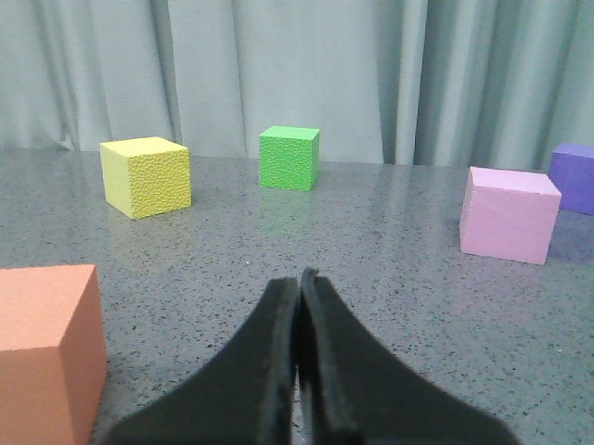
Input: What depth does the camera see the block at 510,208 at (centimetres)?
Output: In camera coordinates, the block at 510,208 has a depth of 35.5 centimetres.
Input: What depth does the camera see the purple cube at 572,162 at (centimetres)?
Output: In camera coordinates, the purple cube at 572,162 has a depth of 47.4 centimetres.
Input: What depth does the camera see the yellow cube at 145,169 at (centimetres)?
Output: In camera coordinates, the yellow cube at 145,169 has a depth of 41.0 centimetres.
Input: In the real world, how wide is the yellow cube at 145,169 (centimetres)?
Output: A grasp on the yellow cube at 145,169 requires a jaw opening of about 8.3 centimetres.
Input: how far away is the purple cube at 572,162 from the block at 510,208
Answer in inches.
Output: The real-world distance between the block at 510,208 and the purple cube at 572,162 is approximately 6.9 inches.
